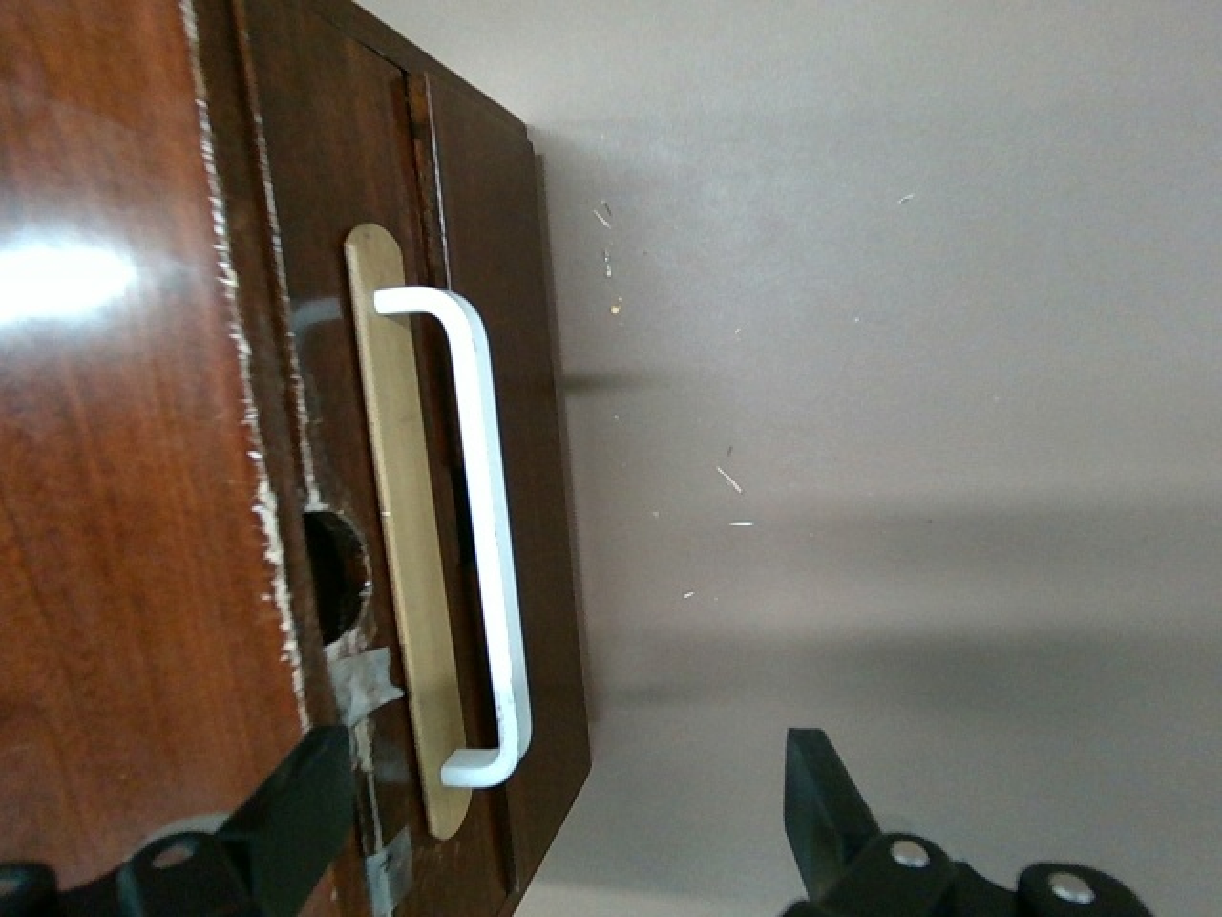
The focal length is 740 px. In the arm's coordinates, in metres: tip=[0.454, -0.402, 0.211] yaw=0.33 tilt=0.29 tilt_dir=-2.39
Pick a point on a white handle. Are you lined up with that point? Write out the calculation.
White handle: at (472, 765)
Where the gripper would land: (713, 502)
Offset right in the picture ≈ -0.056 m
Offset up in the picture ≈ -0.054 m
Picture right, in the arm's axes = (cos(yaw), sin(yaw)) = (cos(0.33), sin(0.33)) = (0.946, 0.324)
Picture up, in the arm's axes = (-sin(yaw), cos(yaw)) = (-0.324, 0.946)
Move = offset right × picture right + offset up × picture up = -0.056 × (0.946, 0.324) + (-0.054) × (-0.324, 0.946) = (-0.035, -0.069) m
Target = tip + move = (0.454, -0.402) + (-0.035, -0.069) = (0.419, -0.471) m
Distance to move = √((-0.035)² + (-0.069)²) = 0.077 m
Lined up (within 0.02 m)? 0.077 ≥ 0.02, so no
